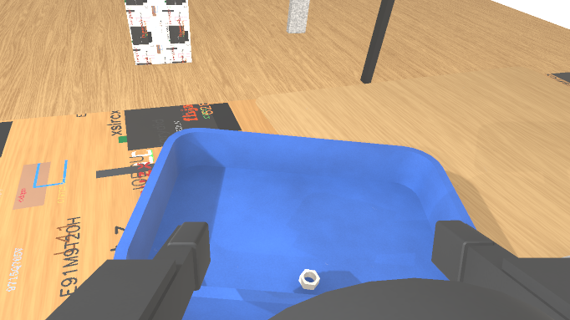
**Question:** How big is the sideways gap from the hand to the tray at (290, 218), and which way? (Unit: centimeters)
**Answer:** left 0.8 cm

**Question:** How big is the sideways gap from the hand to pixel (221, 199), and which way?
A) right 5.5 cm
B) left 5.5 cm
**Answer:** B

**Question:** How big is the sideways gap from the hand to pixel (126, 172), and which way?
A) left 12.7 cm
B) right 12.7 cm
**Answer:** A

**Question:** whats the distance gripper tips -> the nut
A) 2.5 cm
B) 9.0 cm
C) 5.9 cm
D) 3.8 cm
**Answer:** C

**Question:** From where this photo was taken, how far away is the tray?
A) 3.0 cm
B) 23.2 cm
C) 11.7 cm
D) 5.9 cm
**Answer:** B

